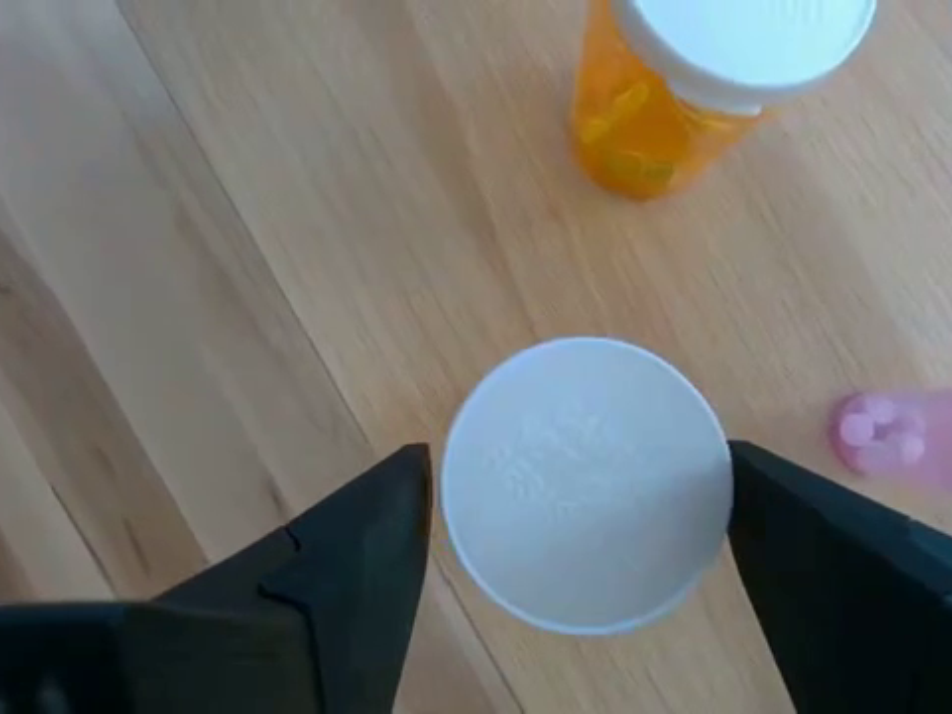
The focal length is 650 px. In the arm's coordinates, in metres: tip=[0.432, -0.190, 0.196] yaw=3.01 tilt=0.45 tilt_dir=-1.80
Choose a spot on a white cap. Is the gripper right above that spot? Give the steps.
White cap: at (590, 482)
Going straight down, the gripper lands at: (587, 470)
Error right in the image: about -0.004 m
Error up in the image: about 0.000 m
Image right, in the arm's axes = (cos(yaw), sin(yaw)) = (cos(3.01), sin(3.01)) = (-0.991, 0.131)
Image up, in the arm's axes = (-sin(yaw), cos(yaw)) = (-0.131, -0.991)
Move = error right * image right + error up * image up = -0.004 * (-0.991, 0.131) + 0.000 * (-0.131, -0.991) = (0.004, -0.001) m
Goal = tip + move = (0.432, -0.190) + (0.004, -0.001) = (0.436, -0.191) m
Length of the move = sqrt(0.004^2 + (-0.001)^2) = 0.004 m
Lined up (within 0.02 m)? 0.004 < 0.02, so yes
